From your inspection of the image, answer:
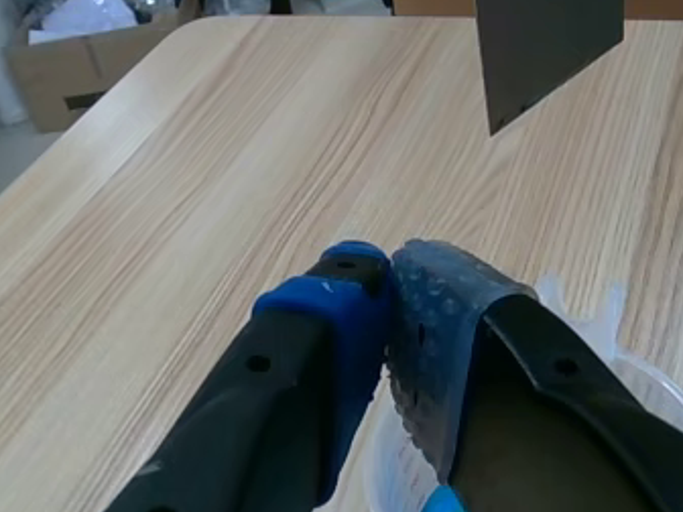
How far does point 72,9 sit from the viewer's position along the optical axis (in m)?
2.13

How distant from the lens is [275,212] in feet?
1.53

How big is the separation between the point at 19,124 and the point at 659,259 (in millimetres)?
2191

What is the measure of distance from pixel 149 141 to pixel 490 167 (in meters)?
0.24

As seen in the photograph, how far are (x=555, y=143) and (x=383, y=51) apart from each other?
176 millimetres

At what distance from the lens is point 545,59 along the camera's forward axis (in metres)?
0.17

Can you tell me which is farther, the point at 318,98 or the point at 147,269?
the point at 318,98

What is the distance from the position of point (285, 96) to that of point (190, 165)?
3.70 inches

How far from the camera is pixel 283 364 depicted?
0.10m

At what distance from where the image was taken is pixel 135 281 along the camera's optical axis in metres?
0.44

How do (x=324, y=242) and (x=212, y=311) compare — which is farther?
(x=324, y=242)

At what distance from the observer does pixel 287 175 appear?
49.1 centimetres

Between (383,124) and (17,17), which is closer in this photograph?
(383,124)

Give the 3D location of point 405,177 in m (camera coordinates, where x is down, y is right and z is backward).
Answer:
(-0.045, 0.037, -0.469)

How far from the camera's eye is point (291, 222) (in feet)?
1.49

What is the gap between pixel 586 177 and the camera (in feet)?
1.45

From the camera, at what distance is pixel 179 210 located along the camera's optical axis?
0.48 m

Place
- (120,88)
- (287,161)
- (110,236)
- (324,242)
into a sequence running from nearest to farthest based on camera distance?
(324,242), (110,236), (287,161), (120,88)

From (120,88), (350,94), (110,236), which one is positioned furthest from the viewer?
(120,88)

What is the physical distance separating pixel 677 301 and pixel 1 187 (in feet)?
6.41

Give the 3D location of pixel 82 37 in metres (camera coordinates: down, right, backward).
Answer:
(-0.560, -0.665, -2.043)

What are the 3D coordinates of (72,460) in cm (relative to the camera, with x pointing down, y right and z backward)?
(9.1, -12.0, -34.8)

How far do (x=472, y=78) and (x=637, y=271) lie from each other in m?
0.21
